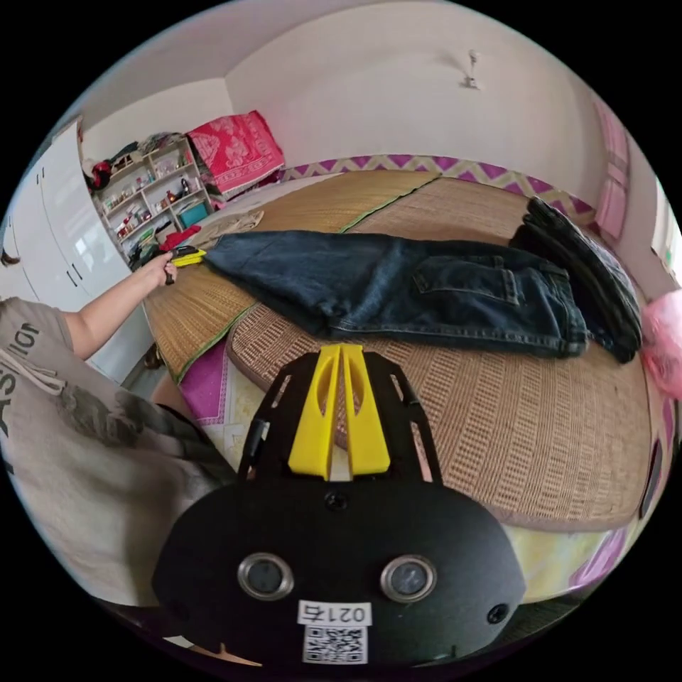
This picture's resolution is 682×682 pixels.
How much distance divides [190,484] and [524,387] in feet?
2.348

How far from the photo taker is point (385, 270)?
18.34 inches

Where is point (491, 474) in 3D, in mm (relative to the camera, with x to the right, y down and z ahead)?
(209, 179, 212)

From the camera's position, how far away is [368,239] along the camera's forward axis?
0.550m

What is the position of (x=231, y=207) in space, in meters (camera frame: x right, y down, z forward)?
(-1.229, -1.522, 1.674)

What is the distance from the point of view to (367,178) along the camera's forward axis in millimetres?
1300

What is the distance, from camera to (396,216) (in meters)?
0.696

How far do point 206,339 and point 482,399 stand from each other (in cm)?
59.9

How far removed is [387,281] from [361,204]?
664 mm

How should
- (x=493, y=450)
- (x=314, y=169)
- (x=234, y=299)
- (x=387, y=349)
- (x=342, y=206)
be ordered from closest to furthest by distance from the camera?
(x=493, y=450)
(x=387, y=349)
(x=234, y=299)
(x=342, y=206)
(x=314, y=169)

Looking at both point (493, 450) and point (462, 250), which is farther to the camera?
point (462, 250)

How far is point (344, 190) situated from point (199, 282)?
1.039m

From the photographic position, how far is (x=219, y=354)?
0.425m

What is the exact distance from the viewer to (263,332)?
17.10 inches

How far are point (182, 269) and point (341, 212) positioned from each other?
828 mm

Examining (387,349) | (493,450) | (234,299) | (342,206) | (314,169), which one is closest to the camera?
(493,450)

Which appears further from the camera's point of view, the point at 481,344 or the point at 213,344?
the point at 213,344

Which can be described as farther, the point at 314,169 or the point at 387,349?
the point at 314,169

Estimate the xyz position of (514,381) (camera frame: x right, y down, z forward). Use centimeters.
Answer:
(29.7, 5.8, 27.9)

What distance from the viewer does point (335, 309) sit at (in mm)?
390

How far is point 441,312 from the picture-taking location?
0.346m

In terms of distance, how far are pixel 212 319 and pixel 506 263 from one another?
76.8 cm

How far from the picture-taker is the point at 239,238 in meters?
0.755
